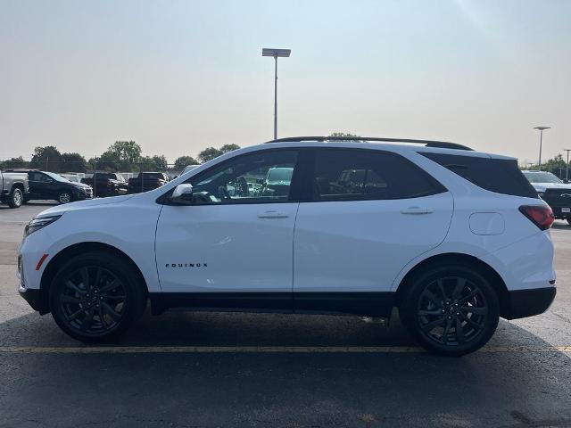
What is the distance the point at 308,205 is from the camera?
4.45 m

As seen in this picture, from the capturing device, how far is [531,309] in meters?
4.44

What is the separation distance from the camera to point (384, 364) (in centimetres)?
436

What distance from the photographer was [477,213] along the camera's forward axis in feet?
14.4

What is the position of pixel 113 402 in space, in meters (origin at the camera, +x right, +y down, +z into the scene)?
(-1.20, 1.32, 3.57)

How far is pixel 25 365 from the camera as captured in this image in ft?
13.7

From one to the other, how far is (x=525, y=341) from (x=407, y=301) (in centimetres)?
149

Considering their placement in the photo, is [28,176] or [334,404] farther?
[28,176]

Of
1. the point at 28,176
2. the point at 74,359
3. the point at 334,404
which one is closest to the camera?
the point at 334,404

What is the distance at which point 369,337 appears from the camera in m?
5.06

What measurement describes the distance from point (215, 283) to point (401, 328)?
83.7 inches

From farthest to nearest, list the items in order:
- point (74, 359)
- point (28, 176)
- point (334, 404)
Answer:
point (28, 176) → point (74, 359) → point (334, 404)

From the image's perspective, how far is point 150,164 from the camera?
34.6 metres

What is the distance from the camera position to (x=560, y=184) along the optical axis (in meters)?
17.7

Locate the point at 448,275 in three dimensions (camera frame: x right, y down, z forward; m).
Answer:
(1.40, 0.53, 4.40)

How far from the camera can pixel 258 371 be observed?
4137 mm

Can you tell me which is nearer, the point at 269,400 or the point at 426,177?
the point at 269,400

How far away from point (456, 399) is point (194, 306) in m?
2.27

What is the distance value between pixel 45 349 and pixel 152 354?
3.13 feet

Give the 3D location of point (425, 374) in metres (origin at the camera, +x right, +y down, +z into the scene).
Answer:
(1.13, 1.31, 4.14)

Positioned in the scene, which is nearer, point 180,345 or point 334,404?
point 334,404

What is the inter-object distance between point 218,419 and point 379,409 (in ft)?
3.62

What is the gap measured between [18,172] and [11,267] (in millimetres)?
16263
